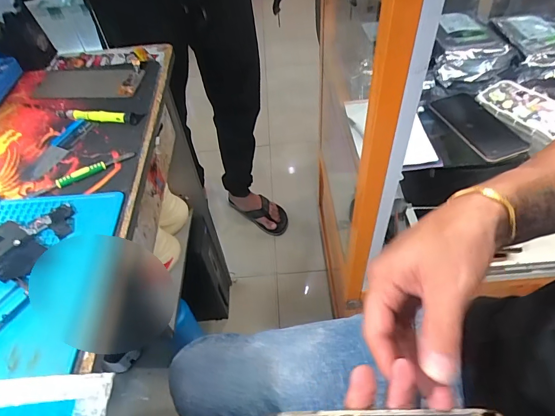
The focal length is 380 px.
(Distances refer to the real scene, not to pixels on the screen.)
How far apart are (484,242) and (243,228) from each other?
0.997 metres

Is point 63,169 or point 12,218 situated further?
point 63,169

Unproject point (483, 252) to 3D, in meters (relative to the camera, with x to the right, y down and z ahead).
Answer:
(0.130, 0.028, 0.239)

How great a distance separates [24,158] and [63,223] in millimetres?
135

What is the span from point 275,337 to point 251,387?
2.54 inches

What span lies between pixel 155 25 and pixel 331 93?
0.551 metres

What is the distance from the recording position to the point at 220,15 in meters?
0.728

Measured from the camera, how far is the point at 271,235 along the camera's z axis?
3.981 ft

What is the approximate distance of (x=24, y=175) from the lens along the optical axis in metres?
0.428

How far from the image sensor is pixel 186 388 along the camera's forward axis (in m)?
0.461

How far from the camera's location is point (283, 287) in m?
1.119

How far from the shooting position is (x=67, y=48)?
1.655 m

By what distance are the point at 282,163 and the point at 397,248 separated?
119.1cm

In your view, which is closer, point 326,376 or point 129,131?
point 326,376

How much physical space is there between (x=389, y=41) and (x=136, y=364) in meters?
0.954

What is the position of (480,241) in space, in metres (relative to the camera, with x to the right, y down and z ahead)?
(0.130, 0.022, 0.243)

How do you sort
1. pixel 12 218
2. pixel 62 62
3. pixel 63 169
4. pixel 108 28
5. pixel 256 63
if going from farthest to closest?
pixel 256 63 → pixel 108 28 → pixel 62 62 → pixel 63 169 → pixel 12 218

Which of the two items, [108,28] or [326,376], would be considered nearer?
[326,376]

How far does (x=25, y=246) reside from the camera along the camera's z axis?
35.5 centimetres

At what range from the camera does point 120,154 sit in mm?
438

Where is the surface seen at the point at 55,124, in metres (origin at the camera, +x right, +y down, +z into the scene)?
(-0.285, -0.107, 0.485)

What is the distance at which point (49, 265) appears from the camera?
34.3 cm

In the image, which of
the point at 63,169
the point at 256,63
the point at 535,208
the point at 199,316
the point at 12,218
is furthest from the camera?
the point at 199,316
